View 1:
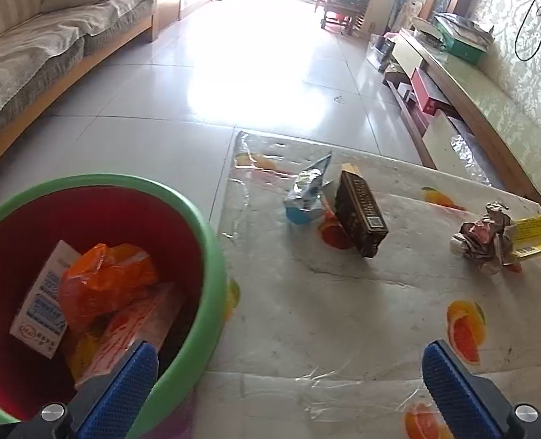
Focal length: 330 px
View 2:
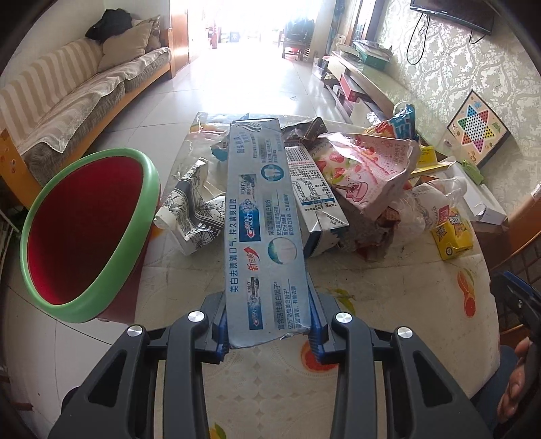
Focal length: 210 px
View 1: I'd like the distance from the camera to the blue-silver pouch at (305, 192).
308 mm
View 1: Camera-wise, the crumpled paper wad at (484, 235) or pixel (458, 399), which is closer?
pixel (458, 399)
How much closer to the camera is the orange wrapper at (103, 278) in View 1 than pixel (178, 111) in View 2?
897 mm
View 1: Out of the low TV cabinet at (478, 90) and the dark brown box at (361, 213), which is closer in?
the dark brown box
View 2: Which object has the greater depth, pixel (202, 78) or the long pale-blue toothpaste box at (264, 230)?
pixel (202, 78)
